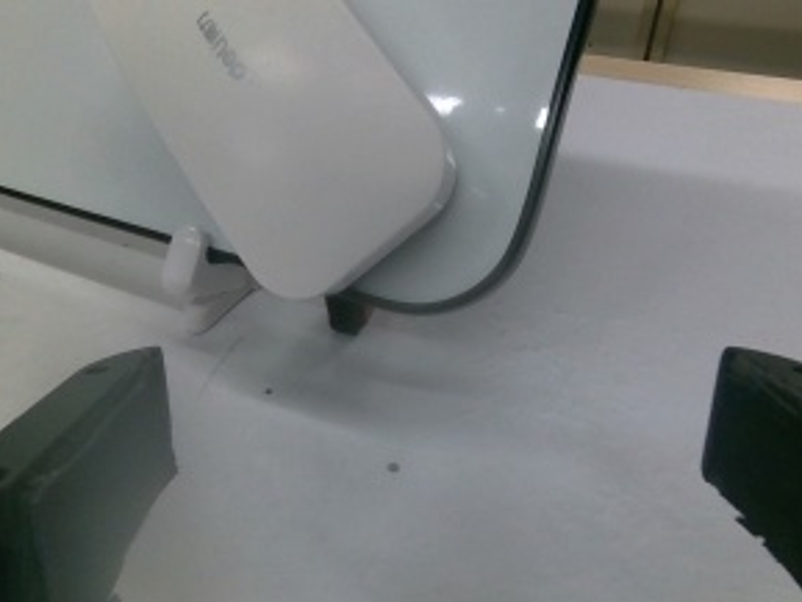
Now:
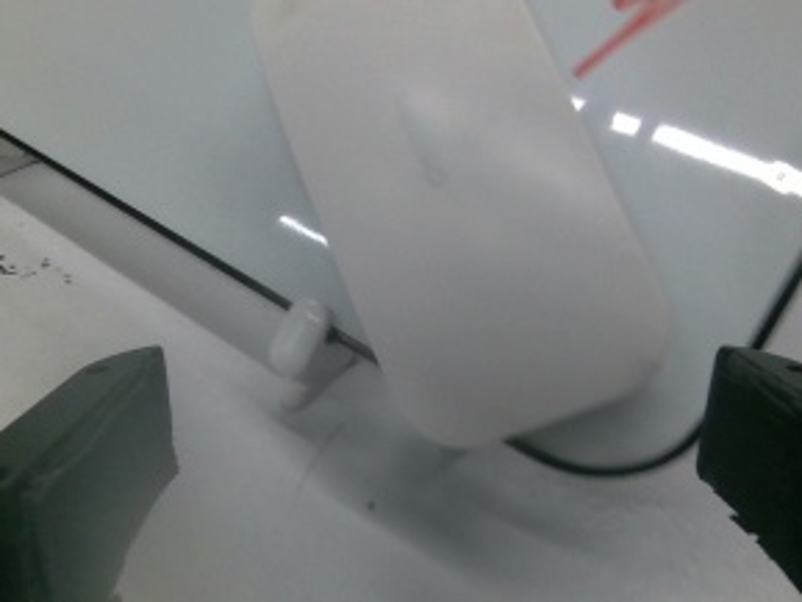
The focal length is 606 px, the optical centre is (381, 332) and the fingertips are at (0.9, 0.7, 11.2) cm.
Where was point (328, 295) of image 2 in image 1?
[200, 219]
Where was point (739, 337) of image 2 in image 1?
[524, 148]
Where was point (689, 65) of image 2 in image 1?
out of view
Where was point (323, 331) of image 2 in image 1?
[201, 251]
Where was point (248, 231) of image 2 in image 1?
[132, 189]
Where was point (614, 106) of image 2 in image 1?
out of view
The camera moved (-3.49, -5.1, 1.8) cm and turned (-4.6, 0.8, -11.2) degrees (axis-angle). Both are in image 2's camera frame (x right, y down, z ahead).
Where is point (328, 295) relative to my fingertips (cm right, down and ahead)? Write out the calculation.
Same point in image 1: (200, 219)
Lens distortion: small
Without the rotation = (200, 219) rotated by (4.6, -0.8, 11.2) degrees = (218, 133)
Parallax in y = 133 − 295 = -162 px
Pixels from centre = 133 − 332 = -199 px
Depth = (focal length × move down − pixels from centre × move ahead) ÷ parallax = (606 × (-5.1) − (-199) × 1.8) ÷ (-162) = (-3090.6 − (-358.2)) ÷ (-162) = -2732.4 ÷ (-162) = 16.9 cm
Right of the camera = (x − centre x) × depth ÷ focal length = (328 − 381) × 16.9 ÷ 606 = -1.5 cm
Down from the camera = (y − centre y) × depth ÷ focal length = (295 − 332) × 16.9 ÷ 606 = -1.0 cm
Offset = (right, down, depth) − fingertips = (-1.5, -1.0, 16.9) − (0.9, 0.7, 11.2) = (-2.4, -1.7, 5.7) cm
If I closed now, would that point be between the fingertips? no
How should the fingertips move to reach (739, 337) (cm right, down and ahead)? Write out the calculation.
Same point in image 1: (524, 148)
Lens distortion: small
Without the rotation = (524, 148) rotated by (4.6, -0.8, 11.2) degrees = (557, 126)
Parallax in y = 126 − 337 = -211 px
Pixels from centre = 126 − 332 = -206 px
Depth = (focal length × move down − pixels from centre × move ahead) ÷ parallax = (606 × (-5.1) − (-206) × 1.8) ÷ (-211) = (-3090.6 − (-370.8)) ÷ (-211) = -2719.8 ÷ (-211) = 12.9 cm
Right of the camera = (x − centre x) × depth ÷ focal length = (739 − 381) × 12.9 ÷ 606 = 7.6 cm
Down from the camera = (y − centre y) × depth ÷ focal length = (337 − 332) × 12.9 ÷ 606 = 0.1 cm
Offset = (right, down, depth) − fingertips = (7.6, 0.1, 12.9) − (0.9, 0.7, 11.2) = (6.7, -0.6, 1.7) cm
If I closed now, would that point be between the fingertips? no
